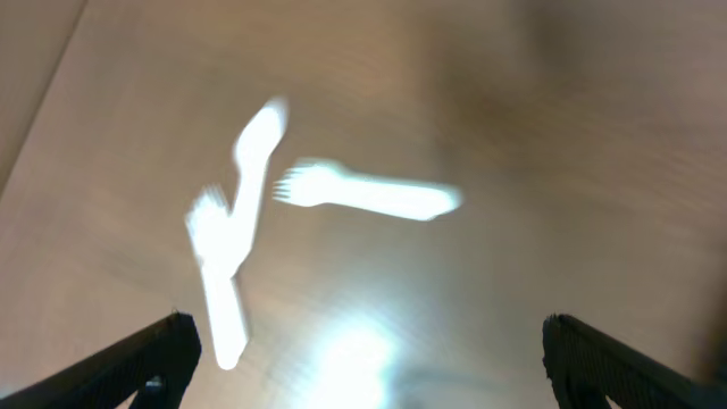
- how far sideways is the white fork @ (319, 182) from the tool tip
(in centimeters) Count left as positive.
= 4.3
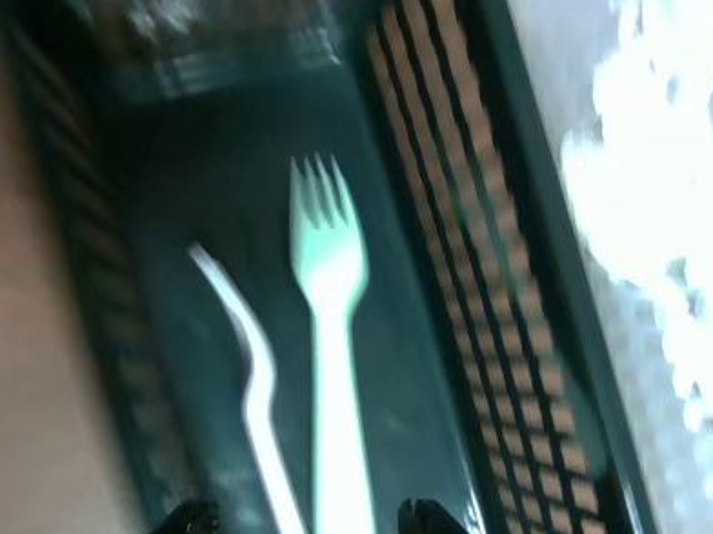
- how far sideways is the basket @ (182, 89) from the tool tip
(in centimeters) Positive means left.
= 4.4
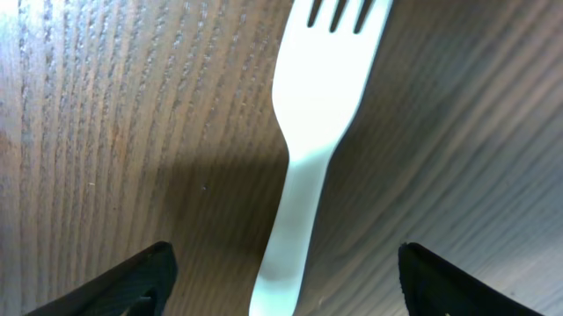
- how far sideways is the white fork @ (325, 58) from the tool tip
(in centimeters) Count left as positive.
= -1.3
